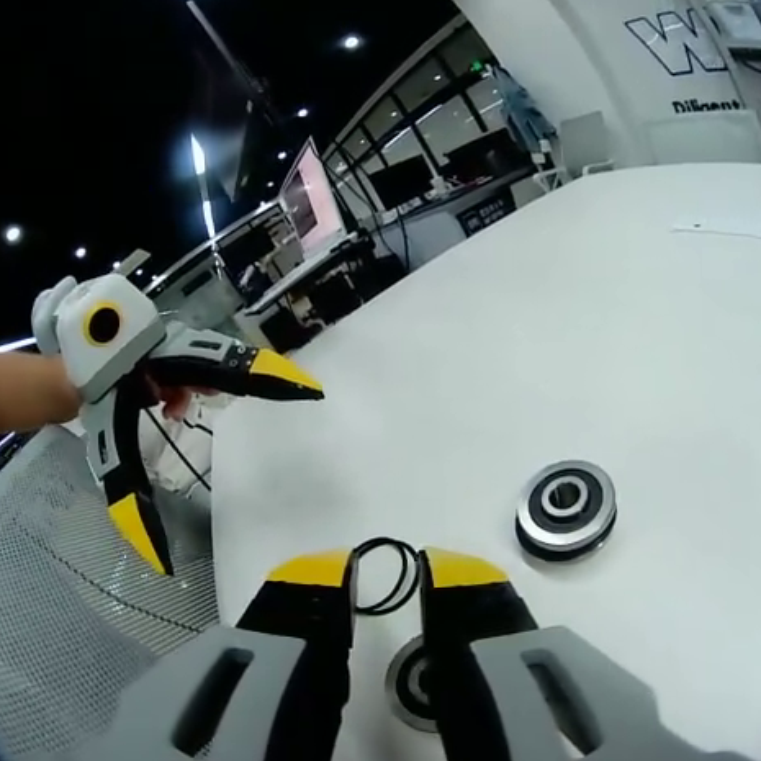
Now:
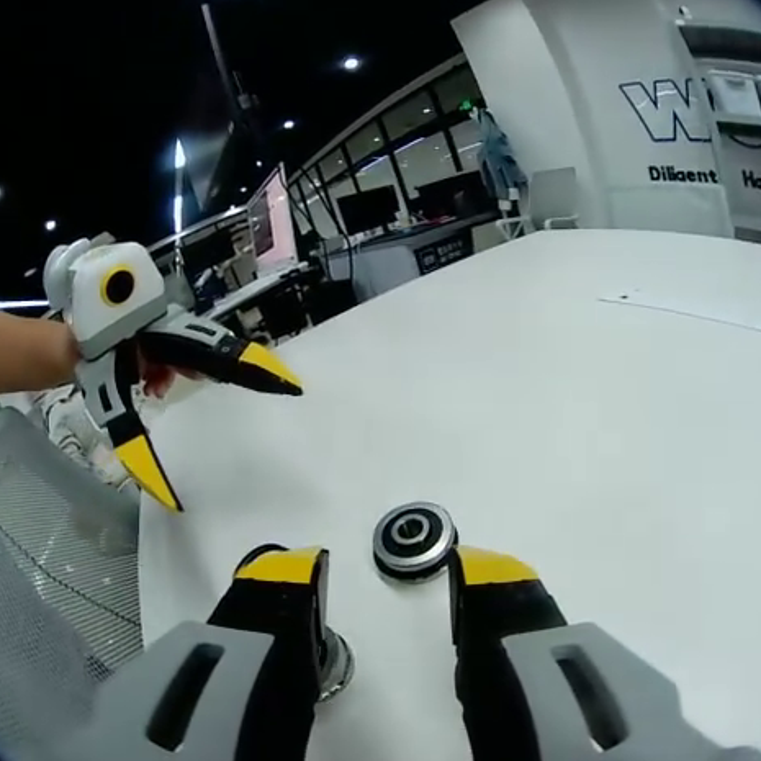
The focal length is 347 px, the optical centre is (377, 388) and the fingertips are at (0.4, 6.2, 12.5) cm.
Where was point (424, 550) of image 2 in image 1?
[583, 523]
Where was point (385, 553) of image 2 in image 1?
[535, 529]
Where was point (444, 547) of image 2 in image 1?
[605, 518]
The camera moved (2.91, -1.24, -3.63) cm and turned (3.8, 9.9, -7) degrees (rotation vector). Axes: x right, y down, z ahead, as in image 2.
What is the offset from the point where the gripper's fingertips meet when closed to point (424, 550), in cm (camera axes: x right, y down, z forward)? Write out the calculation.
Match in image 1: (583, 523)
Lens distortion: too large to triangulate
Estimated depth ~ 15.2 cm
Right of the camera ~ 2.3 cm
Down from the camera ~ 7.8 cm
Offset = (right, down, depth) - fingertips = (2.3, 7.8, 15.2) - (0.4, 6.2, 12.5) = (1.9, 1.6, 2.7) cm
Between the fingers? no
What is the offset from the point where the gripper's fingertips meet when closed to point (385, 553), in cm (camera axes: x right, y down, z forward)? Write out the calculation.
Match in image 1: (535, 529)
Lens distortion: too large to triangulate
Estimated depth ~ 15.8 cm
Right of the camera ~ 0.4 cm
Down from the camera ~ 8.2 cm
Offset = (right, down, depth) - fingertips = (0.4, 8.2, 15.8) - (0.4, 6.2, 12.5) = (0.0, 2.0, 3.3) cm
Between the fingers? no
